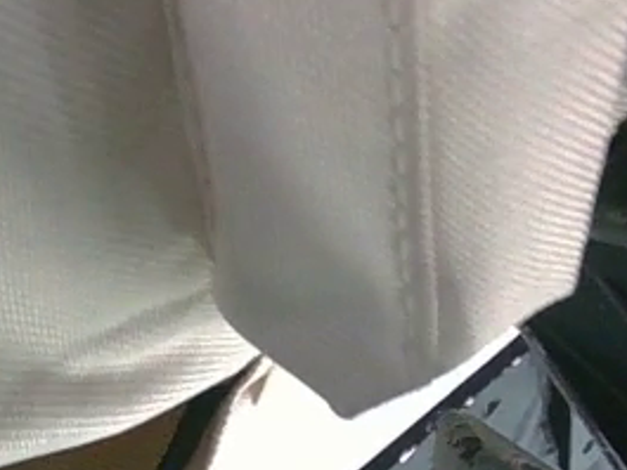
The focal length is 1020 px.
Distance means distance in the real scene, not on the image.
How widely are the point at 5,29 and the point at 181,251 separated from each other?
0.041 metres

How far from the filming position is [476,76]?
0.095 m

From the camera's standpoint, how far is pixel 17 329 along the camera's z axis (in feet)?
0.350

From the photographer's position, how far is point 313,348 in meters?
0.127

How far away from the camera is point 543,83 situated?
99 millimetres

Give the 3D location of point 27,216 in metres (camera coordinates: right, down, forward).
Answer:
(-0.029, -0.002, 0.101)

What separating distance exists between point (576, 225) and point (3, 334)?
64 mm

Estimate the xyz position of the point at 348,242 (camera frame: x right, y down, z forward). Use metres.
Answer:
(0.003, 0.001, 0.109)

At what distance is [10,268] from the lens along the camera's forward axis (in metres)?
0.102

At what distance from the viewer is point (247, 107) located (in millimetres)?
101

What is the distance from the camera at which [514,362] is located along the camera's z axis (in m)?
0.333

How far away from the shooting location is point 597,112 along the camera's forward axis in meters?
0.105

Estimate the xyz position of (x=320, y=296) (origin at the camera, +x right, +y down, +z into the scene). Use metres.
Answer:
(0.001, 0.007, 0.118)

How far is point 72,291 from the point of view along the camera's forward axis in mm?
112

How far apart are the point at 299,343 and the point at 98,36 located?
49 millimetres

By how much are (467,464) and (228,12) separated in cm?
6.5

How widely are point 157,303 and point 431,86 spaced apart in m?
0.049
